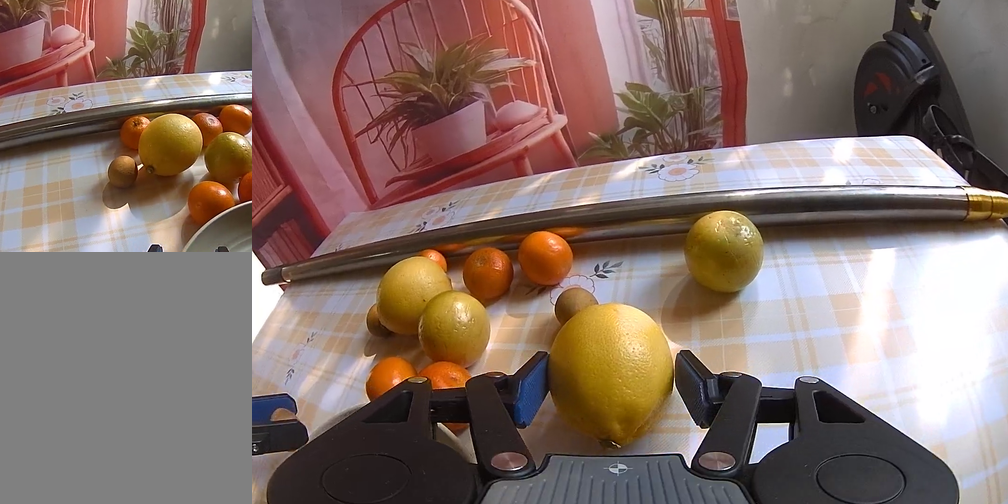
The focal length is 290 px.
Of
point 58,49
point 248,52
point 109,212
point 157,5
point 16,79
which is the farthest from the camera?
point 248,52

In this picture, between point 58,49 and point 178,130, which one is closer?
point 178,130

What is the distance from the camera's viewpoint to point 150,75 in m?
0.936

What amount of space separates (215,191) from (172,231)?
4.6 centimetres

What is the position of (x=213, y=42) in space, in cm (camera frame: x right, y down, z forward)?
(43.3, -44.8, 144.3)

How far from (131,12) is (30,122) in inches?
22.44

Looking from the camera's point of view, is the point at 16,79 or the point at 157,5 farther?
the point at 157,5

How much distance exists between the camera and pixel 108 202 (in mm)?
247

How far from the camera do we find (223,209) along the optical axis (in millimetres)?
204

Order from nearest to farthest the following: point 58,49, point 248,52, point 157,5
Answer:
point 58,49
point 157,5
point 248,52

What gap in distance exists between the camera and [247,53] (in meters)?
1.490

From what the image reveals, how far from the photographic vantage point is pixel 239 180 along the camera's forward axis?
240 millimetres

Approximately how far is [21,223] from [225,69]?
1.501 metres

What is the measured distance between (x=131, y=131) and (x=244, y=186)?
124mm

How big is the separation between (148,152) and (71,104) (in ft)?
0.598

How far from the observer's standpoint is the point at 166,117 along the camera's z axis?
0.260m

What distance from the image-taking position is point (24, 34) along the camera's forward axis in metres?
0.571

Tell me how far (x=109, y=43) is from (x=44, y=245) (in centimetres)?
64.6

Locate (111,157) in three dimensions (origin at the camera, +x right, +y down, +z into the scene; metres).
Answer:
(-0.015, 0.031, 0.296)

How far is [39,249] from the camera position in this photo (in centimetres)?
20.9

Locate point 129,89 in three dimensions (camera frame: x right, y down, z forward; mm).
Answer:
(4, -54, 427)

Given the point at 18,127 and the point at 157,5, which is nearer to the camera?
the point at 18,127

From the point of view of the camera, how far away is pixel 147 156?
0.248 meters
